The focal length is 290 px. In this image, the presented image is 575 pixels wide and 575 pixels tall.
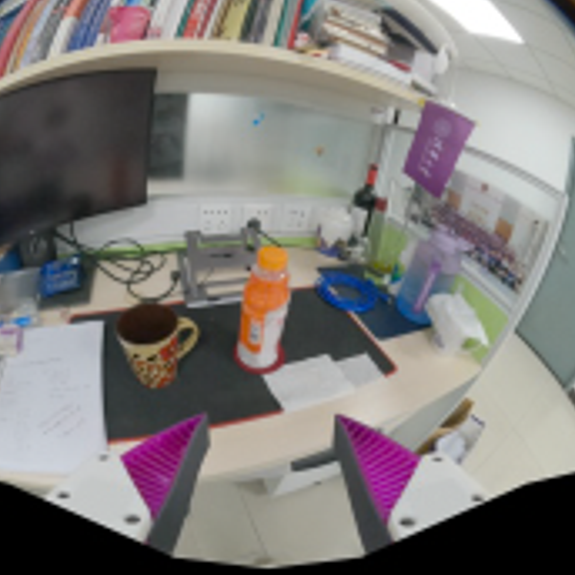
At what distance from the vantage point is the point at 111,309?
512mm

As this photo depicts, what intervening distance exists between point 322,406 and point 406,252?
1.439 ft

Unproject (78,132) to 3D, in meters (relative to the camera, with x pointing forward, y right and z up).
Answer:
(0.390, -0.395, 0.312)

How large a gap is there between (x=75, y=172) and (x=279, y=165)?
1.681 feet

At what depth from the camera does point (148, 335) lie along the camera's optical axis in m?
0.404

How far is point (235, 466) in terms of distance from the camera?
12.26 inches

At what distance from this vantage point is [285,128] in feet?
2.253

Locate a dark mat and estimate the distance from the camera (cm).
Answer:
(212, 369), 43.8 cm

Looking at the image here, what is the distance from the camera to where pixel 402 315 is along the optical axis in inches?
26.00

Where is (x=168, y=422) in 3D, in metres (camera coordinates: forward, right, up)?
(0.340, -0.158, -0.182)

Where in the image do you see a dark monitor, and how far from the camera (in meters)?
(45,165), 0.374 meters

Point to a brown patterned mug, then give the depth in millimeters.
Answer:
(155, 346), 327 millimeters

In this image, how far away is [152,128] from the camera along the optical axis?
556 mm

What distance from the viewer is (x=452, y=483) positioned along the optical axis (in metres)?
0.069

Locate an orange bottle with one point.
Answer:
[265,309]

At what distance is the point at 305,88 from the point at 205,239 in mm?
466

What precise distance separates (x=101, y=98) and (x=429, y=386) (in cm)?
84.2

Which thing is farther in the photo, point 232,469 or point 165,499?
point 232,469

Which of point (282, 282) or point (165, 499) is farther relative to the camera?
point (282, 282)

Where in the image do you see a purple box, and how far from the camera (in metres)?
(439, 148), 0.501 metres

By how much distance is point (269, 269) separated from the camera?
371 mm

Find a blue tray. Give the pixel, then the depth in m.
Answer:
(399, 319), 0.647 m

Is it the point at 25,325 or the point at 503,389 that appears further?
the point at 503,389
